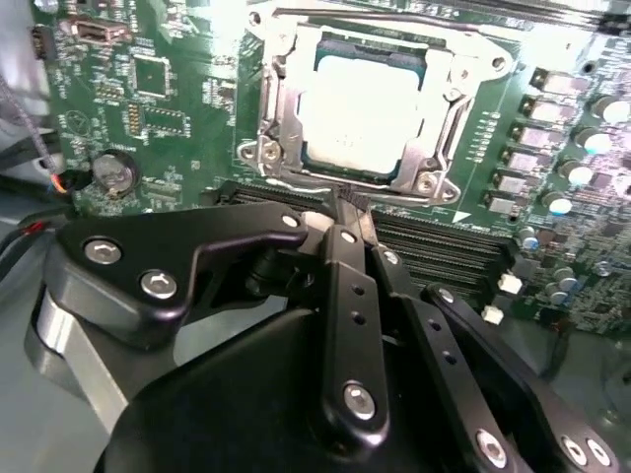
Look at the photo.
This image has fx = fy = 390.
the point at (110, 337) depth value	70 millimeters.
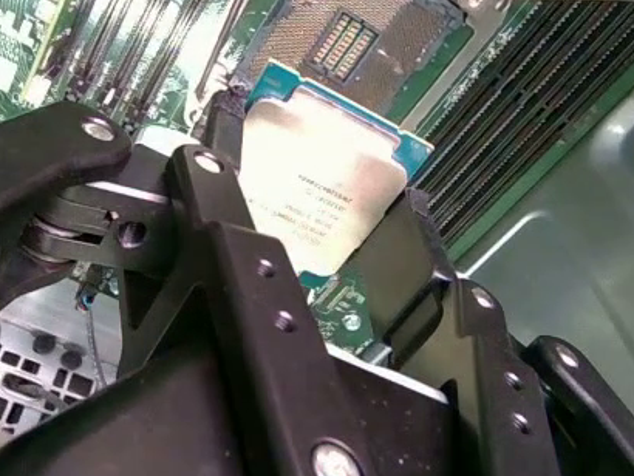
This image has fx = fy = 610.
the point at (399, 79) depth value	201 millimeters.
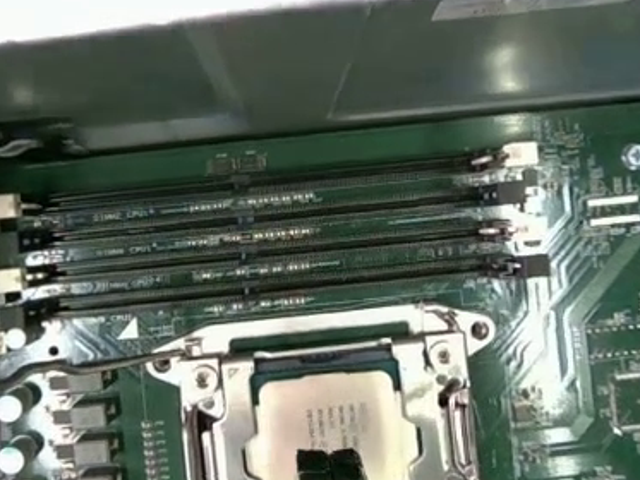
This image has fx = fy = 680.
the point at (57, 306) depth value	196 millimeters.
